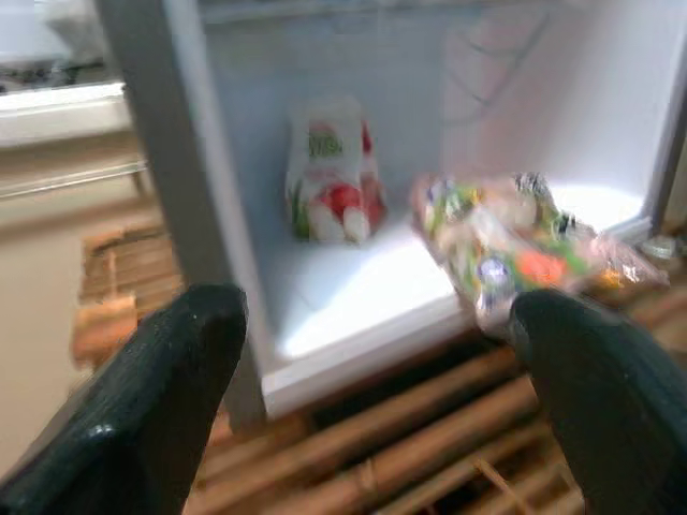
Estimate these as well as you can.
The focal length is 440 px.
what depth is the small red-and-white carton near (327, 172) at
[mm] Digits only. 356
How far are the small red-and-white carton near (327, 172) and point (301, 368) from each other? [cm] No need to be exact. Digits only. 16
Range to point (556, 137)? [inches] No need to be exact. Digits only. 17
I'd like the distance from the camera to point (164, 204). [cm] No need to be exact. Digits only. 19
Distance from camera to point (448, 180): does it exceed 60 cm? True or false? False.
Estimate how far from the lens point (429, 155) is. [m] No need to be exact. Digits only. 0.49
